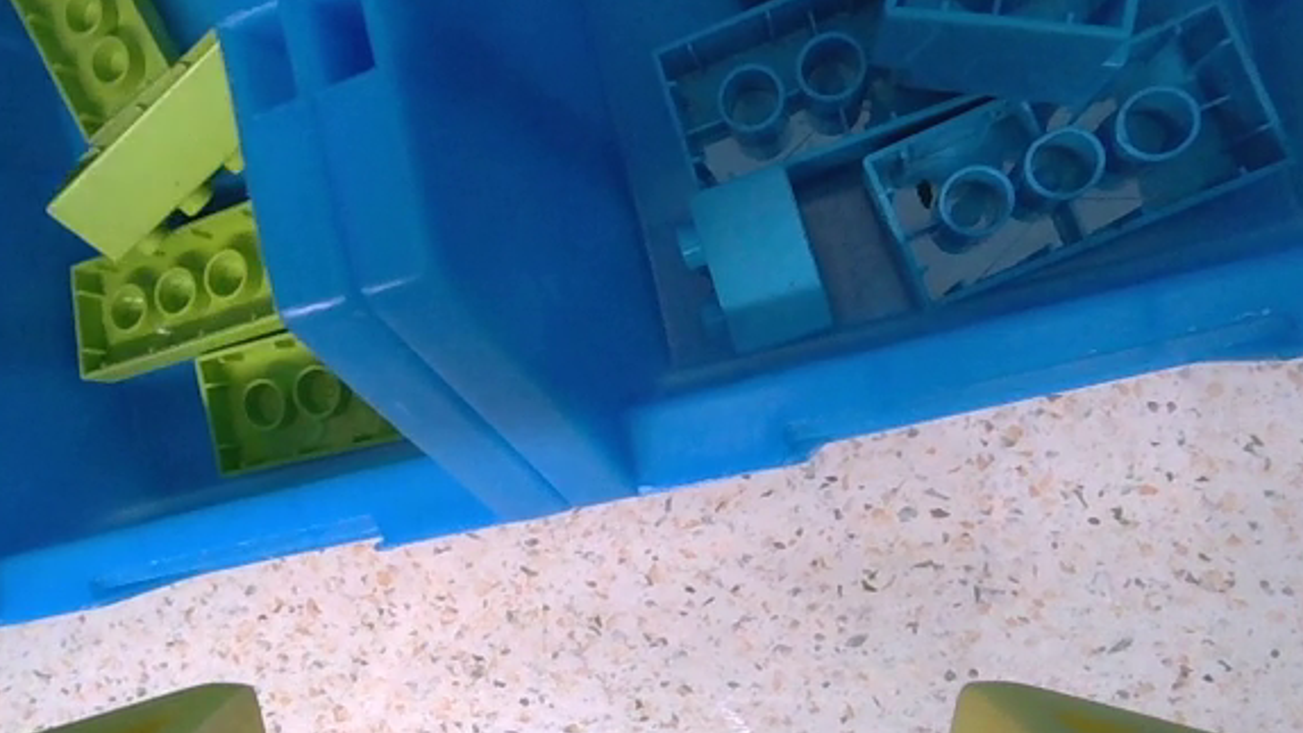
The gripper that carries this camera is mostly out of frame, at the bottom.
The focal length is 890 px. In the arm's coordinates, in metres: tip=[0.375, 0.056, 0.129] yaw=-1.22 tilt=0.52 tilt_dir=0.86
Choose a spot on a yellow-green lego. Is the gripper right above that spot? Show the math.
Yellow-green lego: at (91, 19)
Spot straight below the gripper: (741, 540)
Gap right in the picture ≈ -0.168 m
Gap up in the picture ≈ 0.137 m
Picture right, in the arm's axes = (cos(yaw), sin(yaw)) = (cos(-1.22), sin(-1.22)) = (0.344, -0.939)
Picture up, in the arm's axes = (-sin(yaw), cos(yaw)) = (0.939, 0.344)
Move = gap right × picture right + gap up × picture up = -0.168 × (0.344, -0.939) + 0.137 × (0.939, 0.344) = (0.071, 0.205) m
Goal = tip + move = (0.375, 0.056) + (0.071, 0.205) = (0.446, 0.261) m
Distance to move = √(0.071² + 0.205²) = 0.217 m
Lined up (within 0.02 m)? 0.217 ≥ 0.02, so no
